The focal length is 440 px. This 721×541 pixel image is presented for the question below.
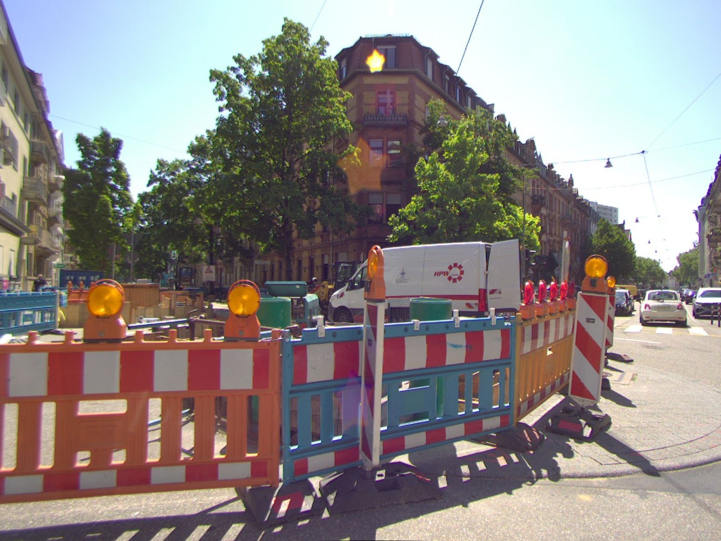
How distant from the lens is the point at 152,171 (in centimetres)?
4447

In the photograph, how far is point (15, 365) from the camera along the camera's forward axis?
7870 mm

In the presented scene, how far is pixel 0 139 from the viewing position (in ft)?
72.5

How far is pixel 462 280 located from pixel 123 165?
3197 centimetres

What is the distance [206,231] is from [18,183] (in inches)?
684

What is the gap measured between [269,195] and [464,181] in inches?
417

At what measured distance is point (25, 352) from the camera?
938 centimetres

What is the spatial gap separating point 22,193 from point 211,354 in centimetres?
3066

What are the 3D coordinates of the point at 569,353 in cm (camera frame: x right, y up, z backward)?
(253, -96, -526)

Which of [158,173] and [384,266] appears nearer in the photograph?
[384,266]

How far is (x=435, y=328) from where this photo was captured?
11.6 feet

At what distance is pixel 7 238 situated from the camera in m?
27.0

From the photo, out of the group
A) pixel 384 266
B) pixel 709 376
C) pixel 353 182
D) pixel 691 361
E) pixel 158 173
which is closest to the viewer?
pixel 709 376

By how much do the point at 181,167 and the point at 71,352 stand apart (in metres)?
42.6

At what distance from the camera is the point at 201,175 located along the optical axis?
51336 mm

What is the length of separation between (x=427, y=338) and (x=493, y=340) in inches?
29.6

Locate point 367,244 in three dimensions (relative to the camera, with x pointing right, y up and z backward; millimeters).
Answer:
(530, 1719, -30151)

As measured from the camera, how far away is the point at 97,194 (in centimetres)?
3280

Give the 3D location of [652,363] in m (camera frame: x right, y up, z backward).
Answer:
(5.62, -1.71, -8.32)

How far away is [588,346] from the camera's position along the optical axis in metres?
4.60

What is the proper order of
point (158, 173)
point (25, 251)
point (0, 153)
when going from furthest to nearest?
point (158, 173) → point (25, 251) → point (0, 153)

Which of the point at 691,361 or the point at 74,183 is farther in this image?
the point at 74,183

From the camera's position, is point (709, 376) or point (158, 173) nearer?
point (709, 376)
